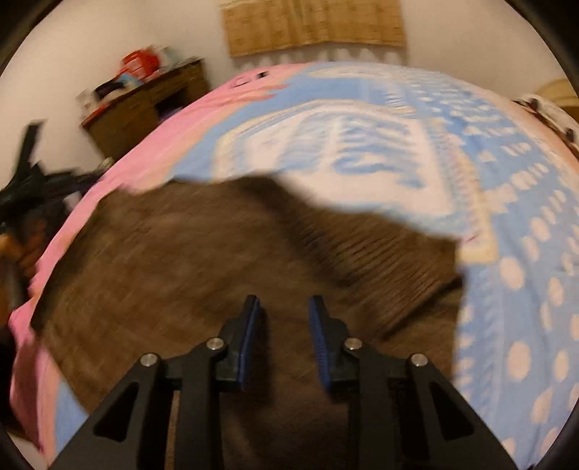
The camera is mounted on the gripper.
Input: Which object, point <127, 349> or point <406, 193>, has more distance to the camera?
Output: Point <406, 193>.
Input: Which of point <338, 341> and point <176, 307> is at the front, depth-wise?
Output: Point <338, 341>.
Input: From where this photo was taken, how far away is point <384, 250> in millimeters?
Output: 122 mm.
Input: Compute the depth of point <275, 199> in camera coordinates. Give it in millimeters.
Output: 170 mm.
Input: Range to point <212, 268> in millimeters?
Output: 148 mm.
